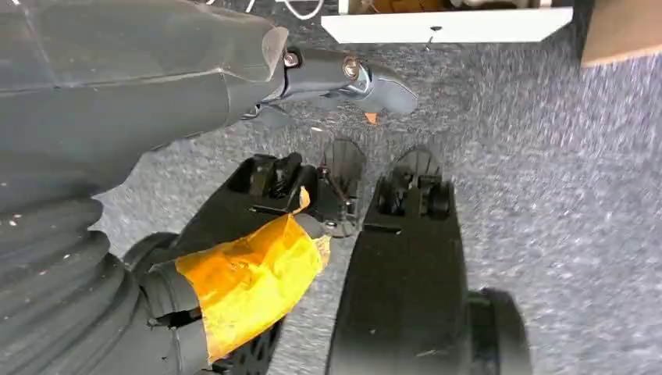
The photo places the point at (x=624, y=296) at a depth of 0.736 m.
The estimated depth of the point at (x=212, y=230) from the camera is 0.312 m.
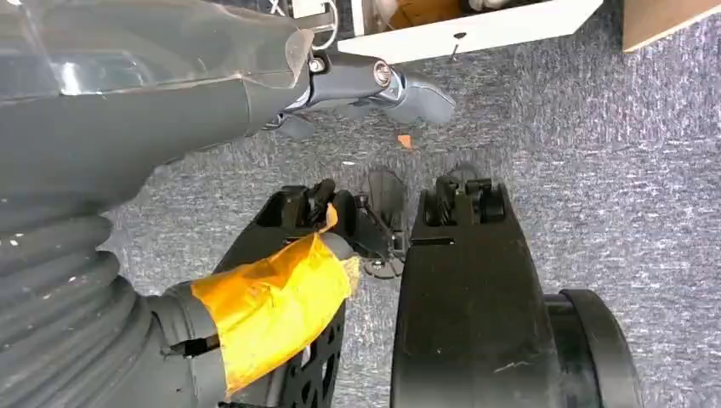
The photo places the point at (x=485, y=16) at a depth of 0.556 m.
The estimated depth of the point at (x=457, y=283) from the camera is 0.263 m.
